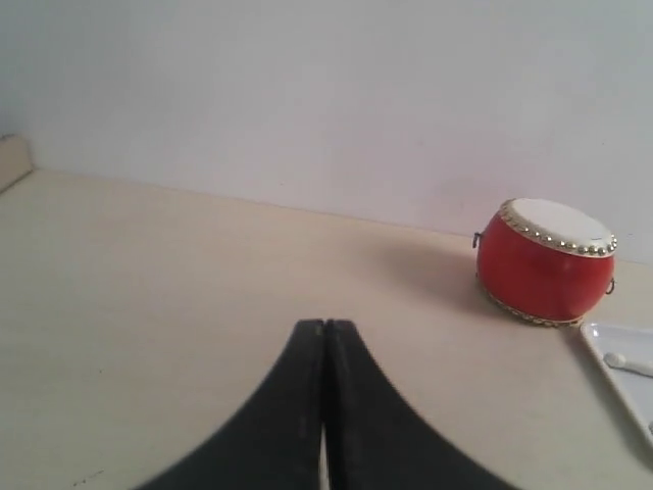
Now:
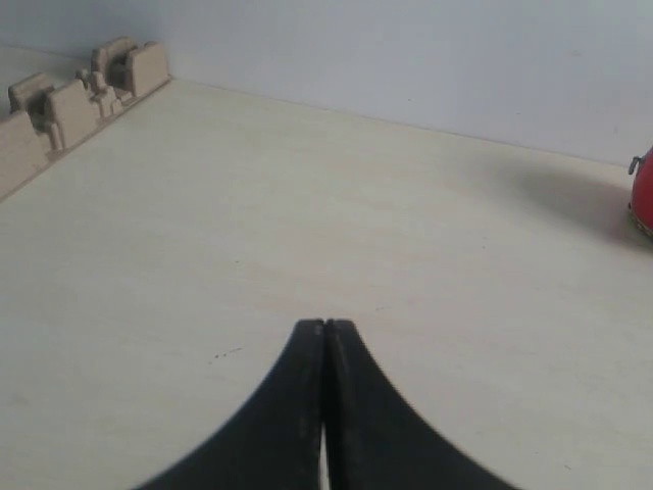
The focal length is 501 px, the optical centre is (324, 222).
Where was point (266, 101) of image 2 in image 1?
[140, 188]
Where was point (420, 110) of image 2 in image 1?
[294, 193]
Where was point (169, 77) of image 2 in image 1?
[32, 167]
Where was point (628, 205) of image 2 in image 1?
[475, 275]
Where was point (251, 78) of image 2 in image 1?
[123, 166]
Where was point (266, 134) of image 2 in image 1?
[139, 224]
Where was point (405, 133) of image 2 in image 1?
[281, 215]
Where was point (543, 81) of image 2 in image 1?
[398, 166]
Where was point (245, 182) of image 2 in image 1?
[114, 278]
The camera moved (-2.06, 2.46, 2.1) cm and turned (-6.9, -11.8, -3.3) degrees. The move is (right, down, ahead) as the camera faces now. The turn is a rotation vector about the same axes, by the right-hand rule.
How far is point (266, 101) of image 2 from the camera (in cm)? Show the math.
Same point in image 1: (140, 188)
Lens distortion: small
Without the rotation = (140, 188) rotated by (6.9, 11.8, 3.3) degrees = (252, 122)
Shift in y = 122 - 101 = 21 px
Pixels from centre = 122 - 222 = -100 px
Depth = (focal length * move down - pixels from centre * move ahead) / shift = (501 * 2.46 - (-100) * 2.1) / 21 = (1232.46 - (-210)) / 21 = 1442.46 / 21 = 68.7 cm
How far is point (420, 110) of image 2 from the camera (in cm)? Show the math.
Same point in image 1: (294, 193)
Lens distortion: small
Without the rotation = (294, 193) rotated by (6.9, 11.8, 3.3) degrees = (402, 132)
Shift in y = 132 - 110 = 22 px
Pixels from centre = 132 - 222 = -90 px
Depth = (focal length * move down - pixels from centre * move ahead) / shift = (501 * 2.46 - (-90) * 2.1) / 22 = (1232.46 - (-189)) / 22 = 1421.46 / 22 = 64.6 cm
